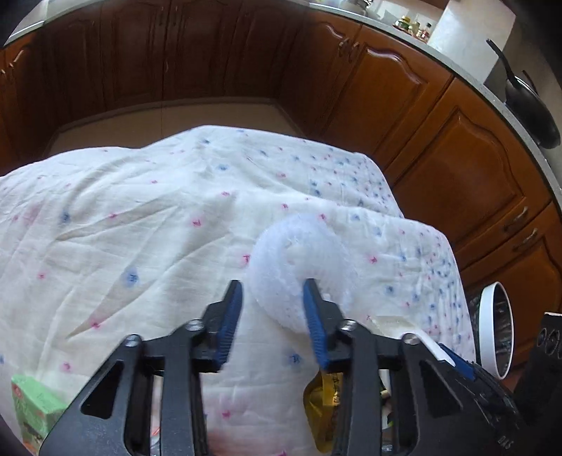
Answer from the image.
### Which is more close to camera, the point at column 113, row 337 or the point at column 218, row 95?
The point at column 113, row 337 is the nearer one.

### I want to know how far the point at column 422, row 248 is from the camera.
Maybe 0.232 meters.

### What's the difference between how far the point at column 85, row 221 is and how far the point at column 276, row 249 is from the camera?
Looks like 0.023 meters.

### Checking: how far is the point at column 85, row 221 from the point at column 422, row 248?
Around 0.376 meters.

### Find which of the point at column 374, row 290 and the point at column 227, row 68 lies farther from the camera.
The point at column 227, row 68, by depth.

